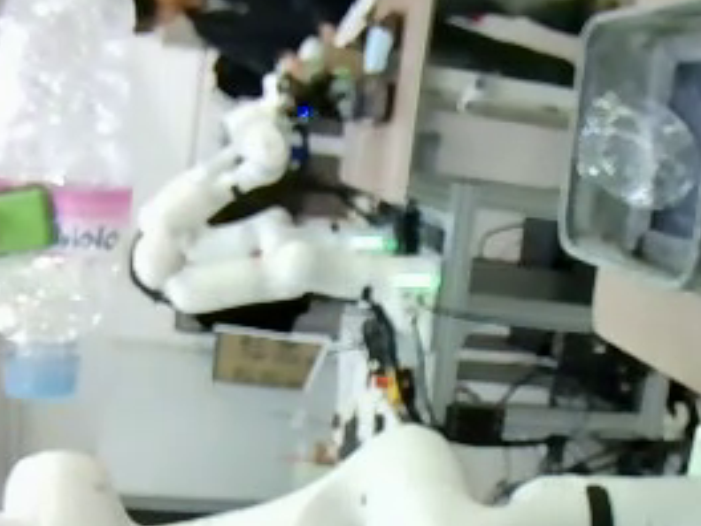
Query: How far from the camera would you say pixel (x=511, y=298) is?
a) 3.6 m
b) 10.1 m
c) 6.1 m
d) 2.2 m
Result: d
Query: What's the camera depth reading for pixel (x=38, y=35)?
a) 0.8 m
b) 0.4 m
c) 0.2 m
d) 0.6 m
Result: b
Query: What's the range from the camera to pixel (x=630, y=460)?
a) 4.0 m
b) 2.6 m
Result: b
